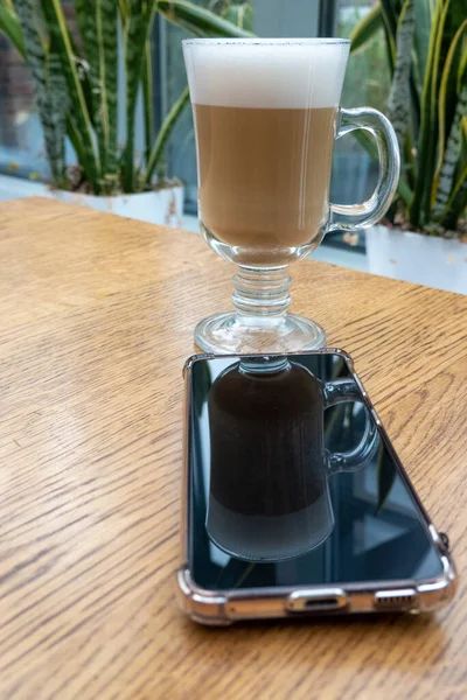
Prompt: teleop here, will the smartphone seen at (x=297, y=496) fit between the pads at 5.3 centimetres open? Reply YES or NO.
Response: NO

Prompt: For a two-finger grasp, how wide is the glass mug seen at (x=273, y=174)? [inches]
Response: 3.5 inches

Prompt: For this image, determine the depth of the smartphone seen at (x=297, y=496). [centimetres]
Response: 34.5 centimetres

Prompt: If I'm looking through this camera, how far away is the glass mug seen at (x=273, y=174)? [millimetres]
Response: 449 millimetres

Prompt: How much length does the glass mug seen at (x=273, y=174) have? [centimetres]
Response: 13.9 centimetres

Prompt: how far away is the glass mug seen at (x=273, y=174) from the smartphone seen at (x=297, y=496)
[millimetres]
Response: 164 millimetres

